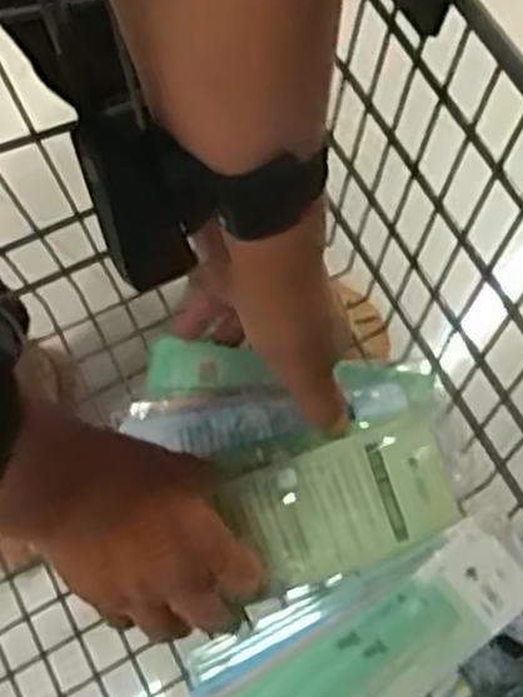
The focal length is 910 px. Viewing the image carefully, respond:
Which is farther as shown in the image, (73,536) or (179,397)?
(179,397)

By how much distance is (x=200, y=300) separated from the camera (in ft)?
1.827

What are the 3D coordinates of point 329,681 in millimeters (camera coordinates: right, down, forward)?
(37, 182, 488)

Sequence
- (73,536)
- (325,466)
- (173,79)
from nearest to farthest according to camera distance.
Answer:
(173,79) → (73,536) → (325,466)

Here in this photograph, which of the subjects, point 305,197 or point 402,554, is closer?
point 305,197

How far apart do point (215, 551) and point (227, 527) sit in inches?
0.66

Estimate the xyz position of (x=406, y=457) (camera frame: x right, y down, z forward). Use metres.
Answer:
(0.084, 0.063, 0.521)

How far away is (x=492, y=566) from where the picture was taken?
490 millimetres

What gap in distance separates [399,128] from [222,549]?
23.7 centimetres

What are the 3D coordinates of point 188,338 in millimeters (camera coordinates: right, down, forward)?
(-44, -6, 559)

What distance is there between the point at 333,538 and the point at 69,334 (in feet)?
0.736

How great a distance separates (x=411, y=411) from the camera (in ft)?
1.745

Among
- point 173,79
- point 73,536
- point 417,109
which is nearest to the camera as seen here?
point 173,79

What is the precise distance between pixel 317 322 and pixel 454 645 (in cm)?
19.8

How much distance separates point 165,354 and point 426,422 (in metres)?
0.165

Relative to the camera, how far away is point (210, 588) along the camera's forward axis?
467mm

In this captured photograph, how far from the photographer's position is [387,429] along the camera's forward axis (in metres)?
0.527

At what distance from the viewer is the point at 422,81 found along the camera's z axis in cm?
45.0

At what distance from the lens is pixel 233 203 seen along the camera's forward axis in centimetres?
38.6

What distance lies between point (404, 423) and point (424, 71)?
0.196 m

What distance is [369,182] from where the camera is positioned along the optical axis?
0.526 metres

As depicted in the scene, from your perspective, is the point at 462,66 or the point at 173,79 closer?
the point at 173,79

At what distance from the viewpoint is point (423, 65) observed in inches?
17.42
